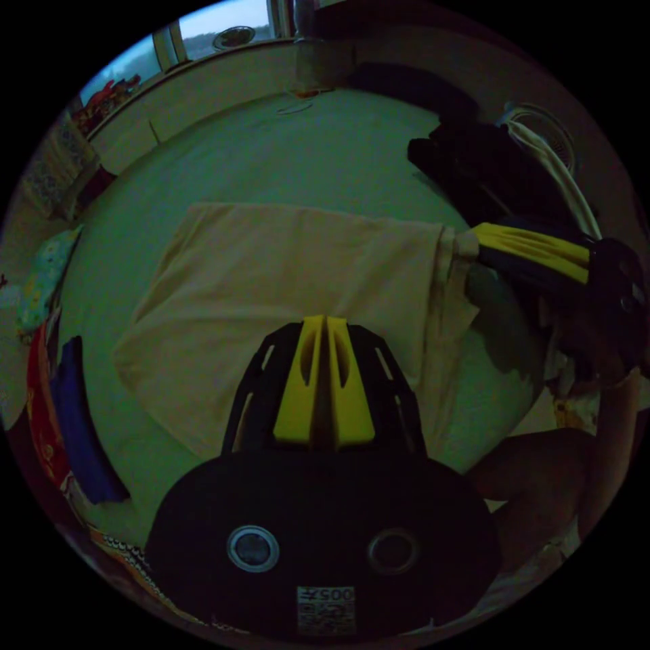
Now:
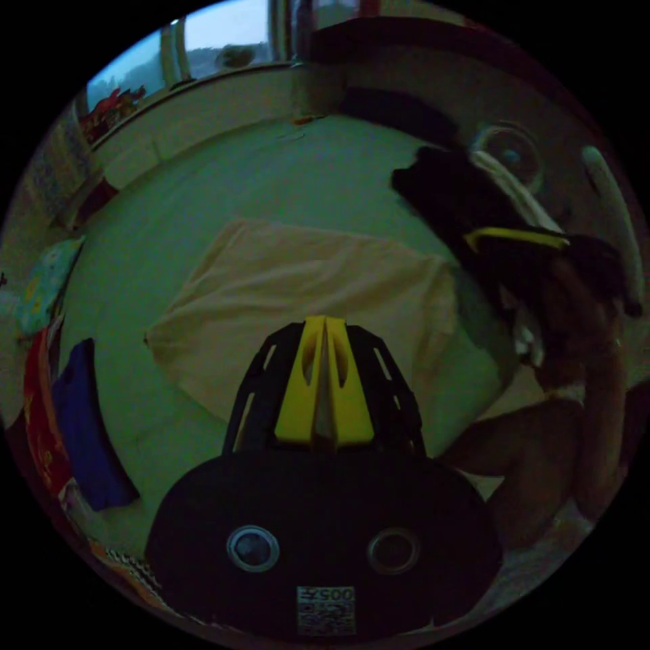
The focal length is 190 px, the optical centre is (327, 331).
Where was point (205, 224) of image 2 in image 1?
[184, 208]
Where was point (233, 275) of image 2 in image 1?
[203, 272]
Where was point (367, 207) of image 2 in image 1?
[378, 182]
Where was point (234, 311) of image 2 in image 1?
[201, 320]
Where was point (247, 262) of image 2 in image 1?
[220, 255]
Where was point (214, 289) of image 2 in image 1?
[182, 290]
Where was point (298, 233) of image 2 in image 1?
[284, 215]
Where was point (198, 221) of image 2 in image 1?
[178, 205]
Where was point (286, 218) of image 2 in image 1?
[272, 196]
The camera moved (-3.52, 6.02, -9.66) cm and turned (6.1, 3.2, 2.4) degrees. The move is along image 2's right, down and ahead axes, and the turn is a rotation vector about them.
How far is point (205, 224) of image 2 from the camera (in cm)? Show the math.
Match in image 1: (184, 208)
Lens distortion: too large to triangulate
Estimated depth ≈ 46.7 cm
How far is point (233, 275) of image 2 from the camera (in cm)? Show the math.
Match in image 1: (203, 272)
Lens distortion: too large to triangulate
Estimated depth ≈ 39.0 cm
